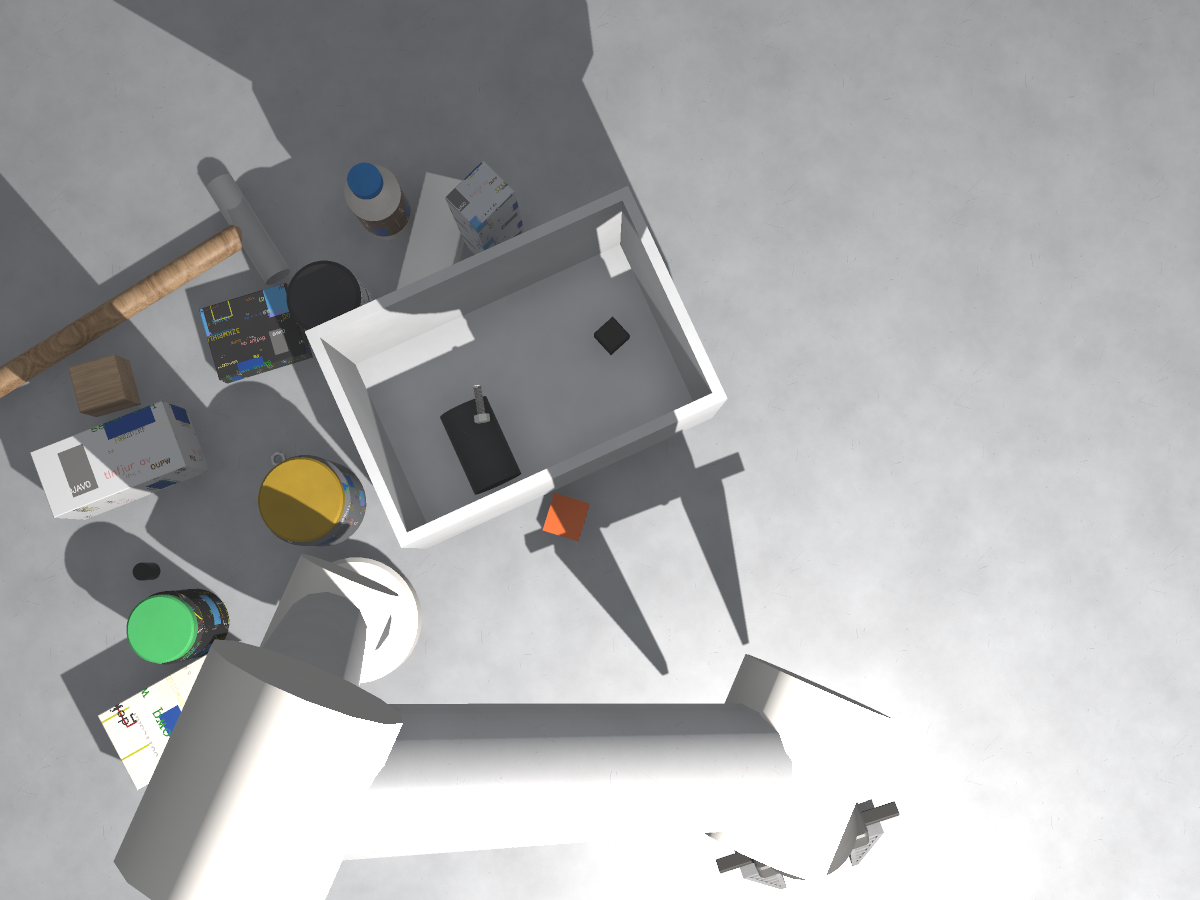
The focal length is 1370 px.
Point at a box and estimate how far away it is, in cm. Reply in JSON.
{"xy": [485, 209], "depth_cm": 114.9}
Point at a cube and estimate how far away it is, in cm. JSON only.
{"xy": [611, 335], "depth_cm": 130.1}
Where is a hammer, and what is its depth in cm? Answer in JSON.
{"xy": [158, 284], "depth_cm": 130.8}
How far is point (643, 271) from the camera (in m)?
1.245
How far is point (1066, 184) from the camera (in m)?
1.339
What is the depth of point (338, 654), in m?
0.816
